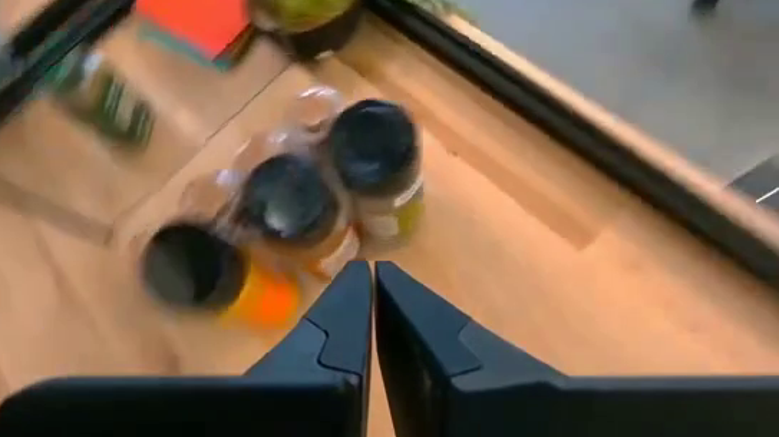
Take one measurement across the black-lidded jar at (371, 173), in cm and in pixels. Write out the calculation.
Real size ≈ 3.8 cm
Edge pixels: (343, 185), (420, 153)
Size in the image = √((420 - 343)² + (185 - 153)²) = 83 px
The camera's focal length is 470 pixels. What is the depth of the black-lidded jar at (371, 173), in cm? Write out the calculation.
Distance from the camera = focal length × real size / size in the image = 470 × 3.8 / 83 = 21.5 cm
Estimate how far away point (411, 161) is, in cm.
21.3
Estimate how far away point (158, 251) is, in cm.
21.3
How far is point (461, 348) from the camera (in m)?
0.07
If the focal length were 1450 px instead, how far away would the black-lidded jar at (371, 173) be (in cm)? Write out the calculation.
Distance from the camera = focal length × real size / size in the image = 1450 × 3.8 / 83 = 66.4 cm
